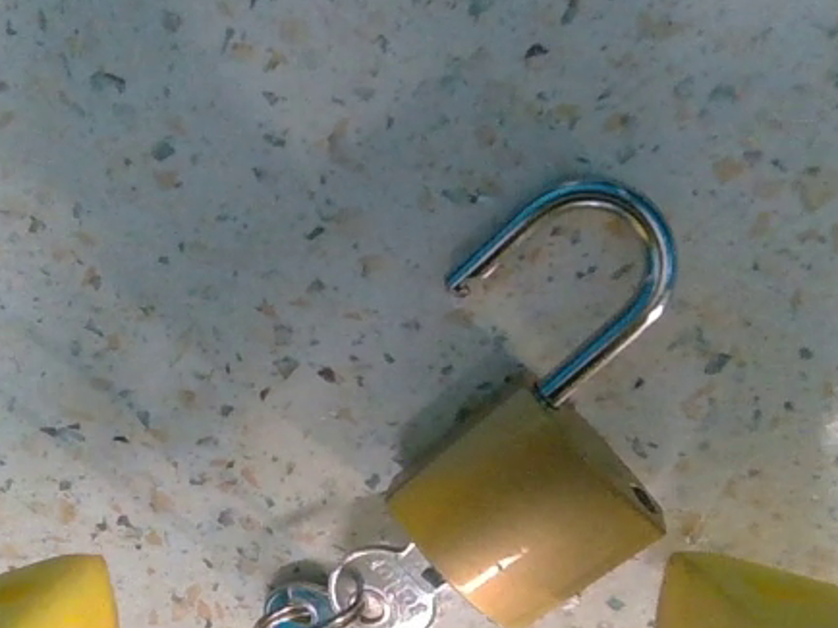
Q1. Loading items starting from the right side of the image, is the brass padlock at pixel column 528, row 509 loaded after or before the key at pixel column 402, row 599?
A1. Before

Q2. If a vertical line is drawn on the image halfway between the brass padlock at pixel column 528, row 509 and the key at pixel column 402, row 599, is the brass padlock at pixel column 528, row 509 to its right or left?
A2. Right

